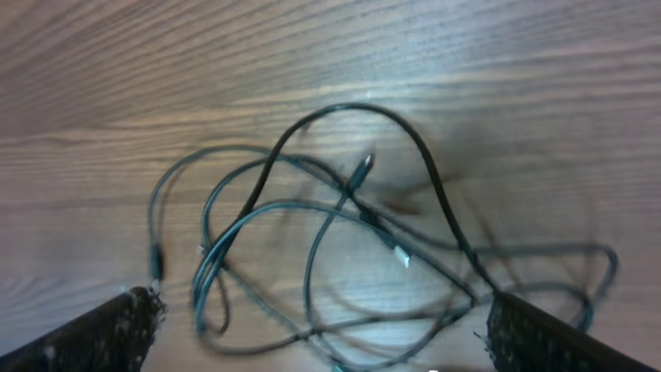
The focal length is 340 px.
Query: Which has the larger distance to the camera, point x=198, y=340 or point x=627, y=63?
(A) point x=627, y=63 (B) point x=198, y=340
Result: B
Query: depth of point x=321, y=101
(A) 15.4 cm (B) 25.7 cm (C) 42.9 cm (D) 9.2 cm
Result: B
Query: Quick one: depth of point x=169, y=129?
(A) 30.0 cm (B) 45.6 cm
Result: A
Query: Which one's further back, point x=349, y=252 or point x=22, y=210?
(A) point x=22, y=210 (B) point x=349, y=252
Result: A
Query: Measure the straight-line distance from point x=61, y=302 to point x=321, y=101.
(A) 40.5 cm (B) 72.9 cm
Result: A
Query: What is the direct line distance between point x=22, y=210 and point x=627, y=63?
(A) 36.2 cm (B) 56.9 cm
Result: B
Query: How distant is point x=169, y=129 from point x=349, y=252?
(A) 19.3 cm (B) 9.2 cm
Result: A
